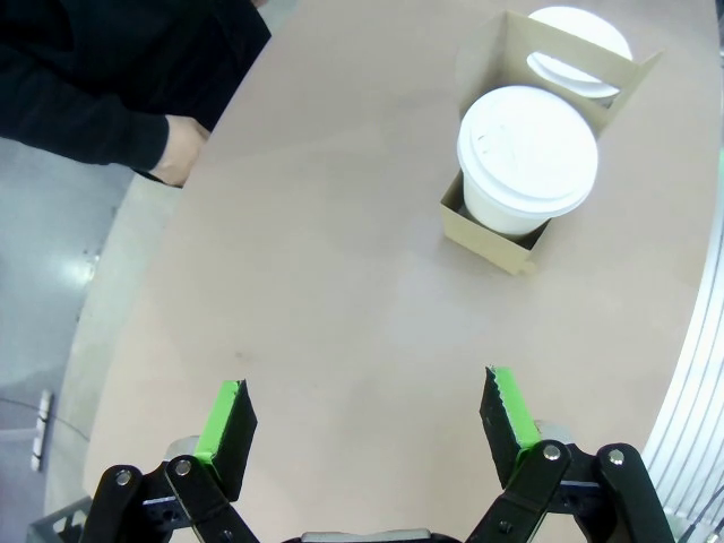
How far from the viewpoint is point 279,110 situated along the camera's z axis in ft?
1.54

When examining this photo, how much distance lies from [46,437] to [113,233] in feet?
3.69

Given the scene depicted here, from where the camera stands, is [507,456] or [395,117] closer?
[507,456]

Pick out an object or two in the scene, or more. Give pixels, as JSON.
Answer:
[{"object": "carrier", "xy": [487, 232]}]

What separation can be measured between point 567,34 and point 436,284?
10.36 inches

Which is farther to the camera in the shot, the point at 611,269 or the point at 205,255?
the point at 205,255

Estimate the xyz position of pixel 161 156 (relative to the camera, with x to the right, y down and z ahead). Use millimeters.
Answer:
(-263, -159, 479)

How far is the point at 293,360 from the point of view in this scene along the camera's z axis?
1.360 feet

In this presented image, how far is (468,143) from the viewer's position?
22.9cm

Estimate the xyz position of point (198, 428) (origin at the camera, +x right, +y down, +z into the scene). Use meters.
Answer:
(-0.188, 0.173, 0.425)

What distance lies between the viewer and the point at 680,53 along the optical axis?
37.3 centimetres

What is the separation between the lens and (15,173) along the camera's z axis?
6.299 feet

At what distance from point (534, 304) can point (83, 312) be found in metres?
1.88

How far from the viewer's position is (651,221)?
359 millimetres

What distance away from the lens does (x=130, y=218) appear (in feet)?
5.21

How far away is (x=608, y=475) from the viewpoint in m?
0.08

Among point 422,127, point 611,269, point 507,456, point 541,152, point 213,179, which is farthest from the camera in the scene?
point 213,179

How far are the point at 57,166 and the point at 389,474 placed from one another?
238.6cm
